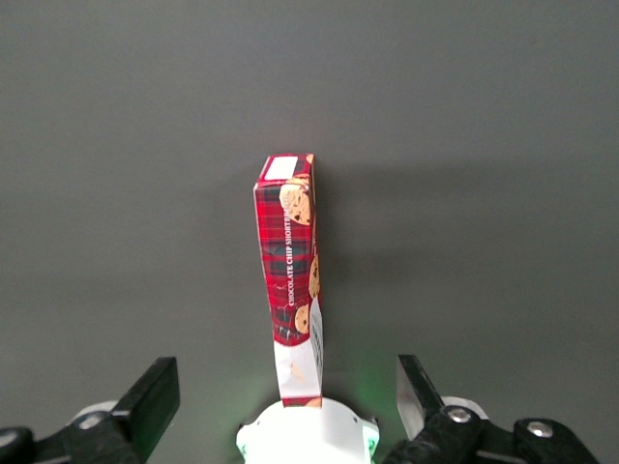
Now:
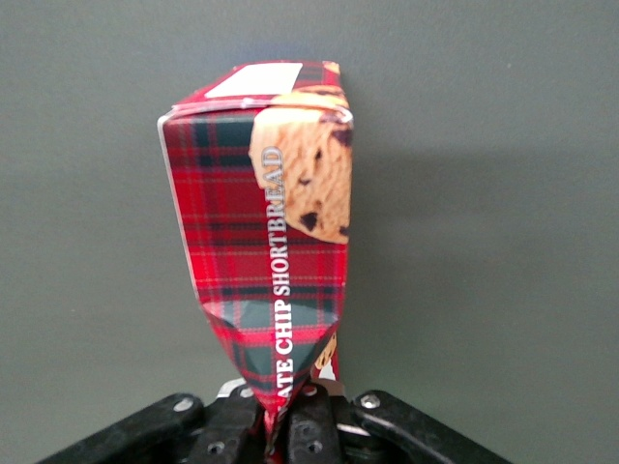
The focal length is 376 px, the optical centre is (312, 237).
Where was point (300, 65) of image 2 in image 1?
[296, 158]
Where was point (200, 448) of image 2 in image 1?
on the gripper
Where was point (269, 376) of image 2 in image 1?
[286, 276]
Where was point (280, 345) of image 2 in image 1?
[289, 265]
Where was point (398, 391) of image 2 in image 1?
[353, 317]
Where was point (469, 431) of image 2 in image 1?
[395, 341]
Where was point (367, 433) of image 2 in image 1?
on the gripper
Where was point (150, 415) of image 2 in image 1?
on the gripper
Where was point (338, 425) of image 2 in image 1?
on the gripper
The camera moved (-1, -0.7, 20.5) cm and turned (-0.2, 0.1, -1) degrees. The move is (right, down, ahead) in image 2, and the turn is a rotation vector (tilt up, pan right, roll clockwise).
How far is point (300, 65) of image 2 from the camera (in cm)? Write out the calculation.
In image 1: (296, 158)
Lens distortion: small
With the camera's turn undone = (296, 158) rotated by (0.2, -0.1, 1) degrees = (297, 156)
Disparity in y = 156 - 65 = 91 px
Pixels from centre = 156 - 237 = -81 px
Depth = (focal length * move down - pixels from centre * move ahead) / disparity = (376 * (-0.7) - (-81) * 20.5) / 91 = (-263.2 - (-1660.5)) / 91 = 1397.3 / 91 = 15.4 cm
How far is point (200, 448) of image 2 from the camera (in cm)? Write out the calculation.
In image 1: it moves with the camera, so can't triangulate
Depth ≈ 8.5 cm
